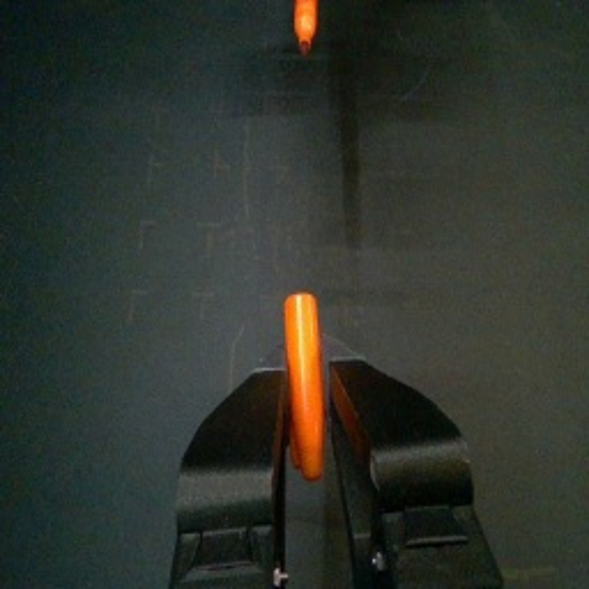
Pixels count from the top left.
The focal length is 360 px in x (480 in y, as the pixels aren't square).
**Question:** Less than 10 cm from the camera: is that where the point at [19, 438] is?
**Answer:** No.

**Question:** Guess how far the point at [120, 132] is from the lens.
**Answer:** 29.4 cm.

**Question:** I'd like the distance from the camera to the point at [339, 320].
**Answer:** 24.6 cm.

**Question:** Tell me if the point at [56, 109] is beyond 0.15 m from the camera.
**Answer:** Yes.

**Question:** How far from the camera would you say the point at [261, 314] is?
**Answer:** 24.8 cm.

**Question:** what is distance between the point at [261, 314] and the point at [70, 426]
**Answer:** 13.6 cm.

